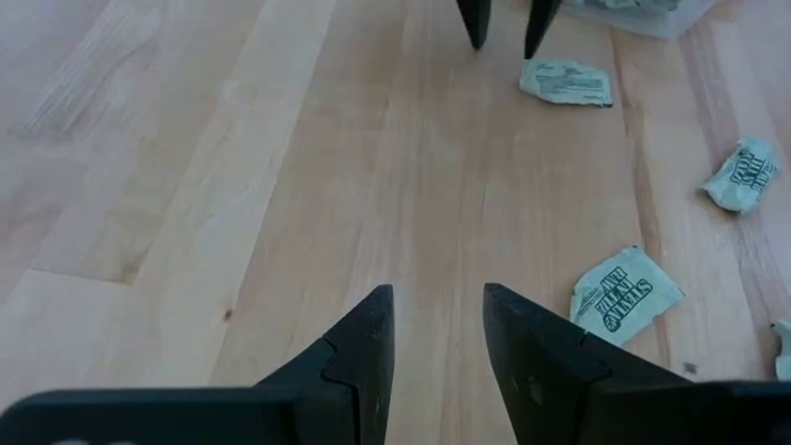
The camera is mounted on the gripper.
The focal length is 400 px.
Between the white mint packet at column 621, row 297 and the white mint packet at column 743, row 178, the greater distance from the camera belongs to the white mint packet at column 743, row 178.
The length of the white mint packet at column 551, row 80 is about 5 centimeters.
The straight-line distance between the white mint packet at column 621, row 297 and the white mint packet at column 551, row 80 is 13 centimeters.
